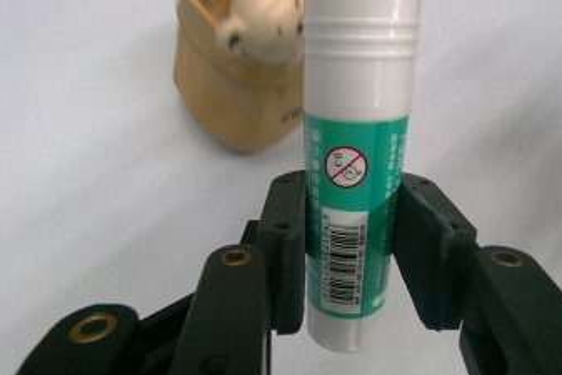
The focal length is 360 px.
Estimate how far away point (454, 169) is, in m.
0.233
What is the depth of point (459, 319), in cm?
8.1
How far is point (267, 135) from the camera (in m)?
0.183
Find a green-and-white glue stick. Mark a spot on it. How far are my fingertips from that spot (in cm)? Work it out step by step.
Where the fingertips would meet: at (355, 224), depth ≈ 11.4 cm
Green-and-white glue stick: at (356, 190), depth ≈ 9.1 cm
Ahead = object depth - fingertip depth = 9.1 - 11.4 = -2.3 cm
Right of the fingertips ≈ -0.2 cm
Down from the fingertips ≈ -1.0 cm
Straight-line distance = √(ahead² + right² + down²) = √((-2.3)² + (-0.2)² + (-1.0)²) = 2.5 cm
